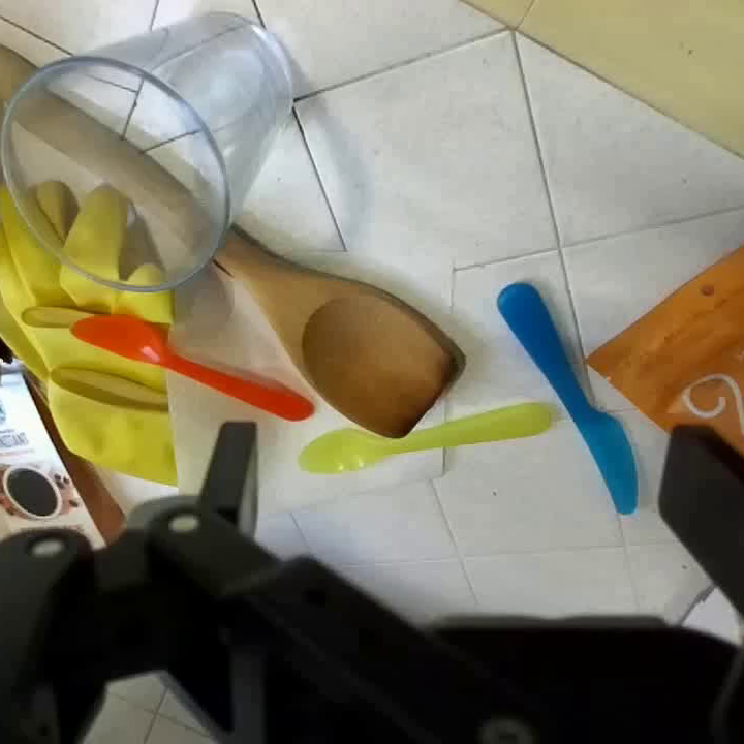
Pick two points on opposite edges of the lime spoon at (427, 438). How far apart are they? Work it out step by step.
Physical size ≈ 16.3 cm
Edge pixels: (297, 457), (558, 420)
Size in pixels = √((558 - 297)² + (457 - 420)²) = 264 px
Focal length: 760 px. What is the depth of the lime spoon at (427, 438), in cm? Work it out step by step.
Distance from the camera = focal length × physical size / size in pixels = 760 × 16.3 / 264 = 46.9 cm
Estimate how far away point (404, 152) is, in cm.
37.5
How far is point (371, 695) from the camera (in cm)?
7.5
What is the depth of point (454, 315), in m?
0.422
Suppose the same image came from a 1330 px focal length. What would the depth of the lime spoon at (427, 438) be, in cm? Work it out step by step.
Distance from the camera = focal length × physical size / size in pixels = 1330 × 16.3 / 264 = 82.1 cm
